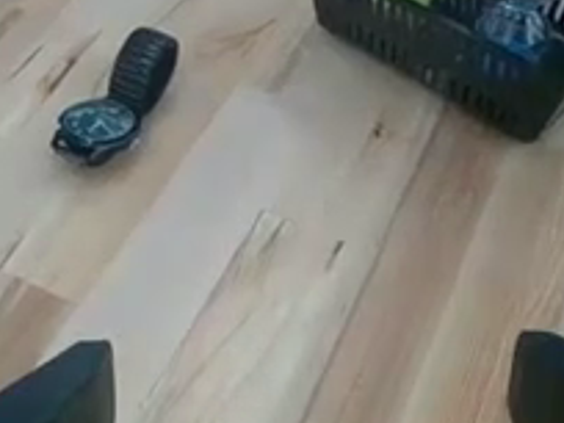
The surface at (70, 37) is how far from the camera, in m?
~0.457 m
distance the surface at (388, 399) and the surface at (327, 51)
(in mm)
~200 mm
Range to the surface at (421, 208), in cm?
~39.9 cm
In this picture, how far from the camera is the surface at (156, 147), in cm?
~41.1 cm
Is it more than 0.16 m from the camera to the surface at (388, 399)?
yes
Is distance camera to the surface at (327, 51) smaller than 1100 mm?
yes
